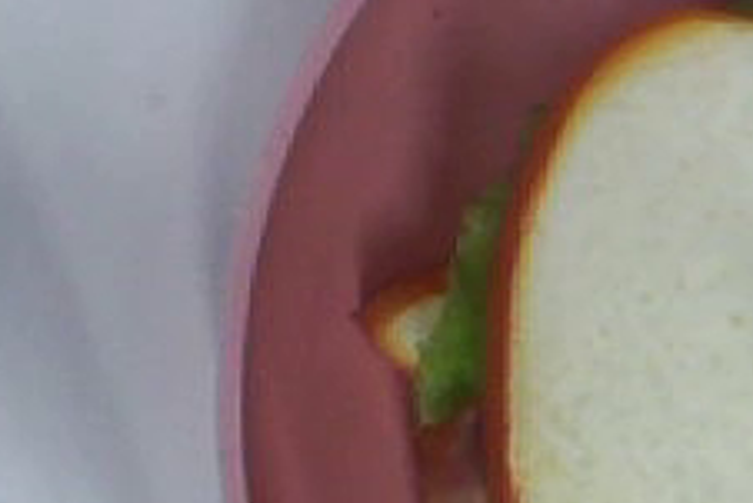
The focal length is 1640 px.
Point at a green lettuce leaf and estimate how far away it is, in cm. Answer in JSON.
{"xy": [454, 354], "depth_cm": 22.6}
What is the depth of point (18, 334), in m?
0.247
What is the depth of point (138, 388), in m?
0.251
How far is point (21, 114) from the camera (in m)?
0.244
